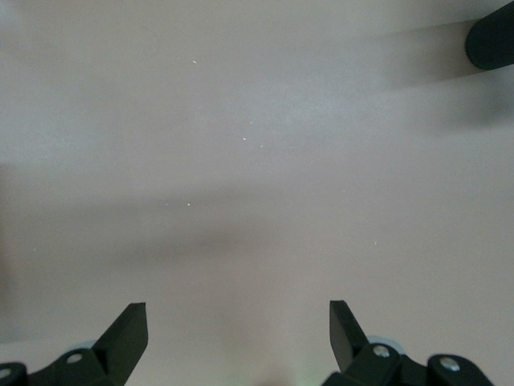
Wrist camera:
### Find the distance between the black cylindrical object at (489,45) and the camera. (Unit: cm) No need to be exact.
52 cm

